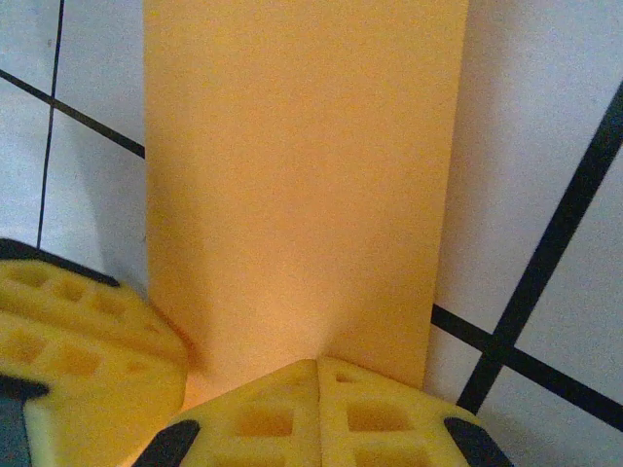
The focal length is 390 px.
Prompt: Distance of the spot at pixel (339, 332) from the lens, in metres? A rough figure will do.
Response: 0.09 m

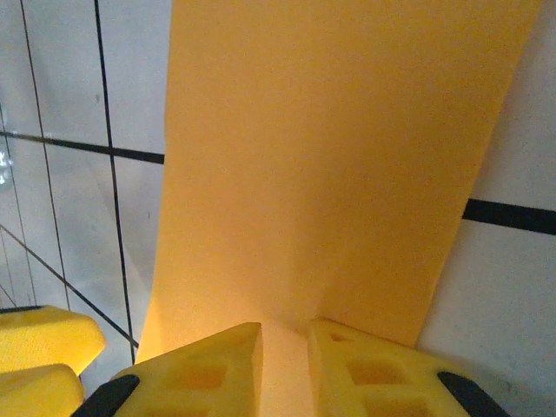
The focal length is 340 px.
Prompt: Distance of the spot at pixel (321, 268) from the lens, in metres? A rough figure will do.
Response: 0.09 m

